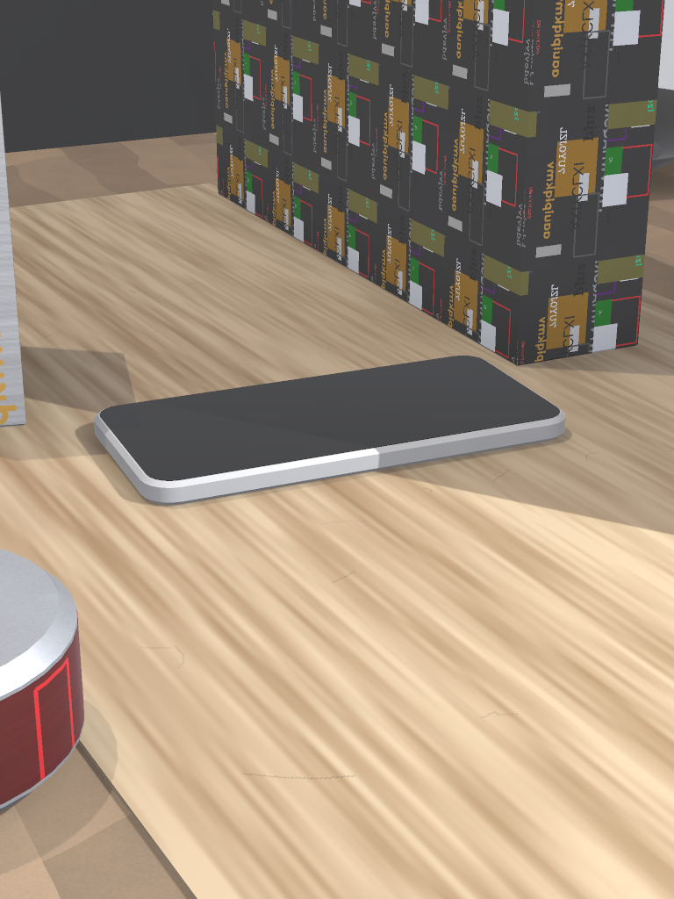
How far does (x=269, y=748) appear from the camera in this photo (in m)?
0.38

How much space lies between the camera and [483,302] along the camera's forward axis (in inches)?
24.92

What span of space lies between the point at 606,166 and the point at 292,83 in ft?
0.69

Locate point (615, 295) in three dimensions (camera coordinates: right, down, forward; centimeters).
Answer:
(11.0, -6.1, 62.8)

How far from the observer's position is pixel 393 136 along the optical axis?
0.68 metres

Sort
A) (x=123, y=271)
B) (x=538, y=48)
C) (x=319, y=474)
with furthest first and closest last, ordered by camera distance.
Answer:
(x=123, y=271)
(x=538, y=48)
(x=319, y=474)

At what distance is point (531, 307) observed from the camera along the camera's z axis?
0.61 metres

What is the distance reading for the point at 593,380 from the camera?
605 millimetres

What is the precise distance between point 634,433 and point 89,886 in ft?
0.95

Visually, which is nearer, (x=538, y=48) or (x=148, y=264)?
(x=538, y=48)

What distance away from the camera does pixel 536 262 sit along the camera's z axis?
0.61 meters

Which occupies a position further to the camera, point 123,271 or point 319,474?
point 123,271

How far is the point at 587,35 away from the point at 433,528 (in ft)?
0.68

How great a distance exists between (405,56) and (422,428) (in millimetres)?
196

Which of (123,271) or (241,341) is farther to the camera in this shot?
(123,271)

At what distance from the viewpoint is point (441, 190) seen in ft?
2.13

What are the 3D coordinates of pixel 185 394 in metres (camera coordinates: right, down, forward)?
(-0.056, -0.020, 0.590)

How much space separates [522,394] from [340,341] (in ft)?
0.35

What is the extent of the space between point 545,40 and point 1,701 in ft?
1.12

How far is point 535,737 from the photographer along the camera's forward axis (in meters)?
0.38

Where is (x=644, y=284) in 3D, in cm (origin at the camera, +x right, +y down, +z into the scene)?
(14.0, -7.5, 72.6)

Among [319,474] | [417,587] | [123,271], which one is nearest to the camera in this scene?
[417,587]

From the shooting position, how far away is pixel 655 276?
0.74 meters
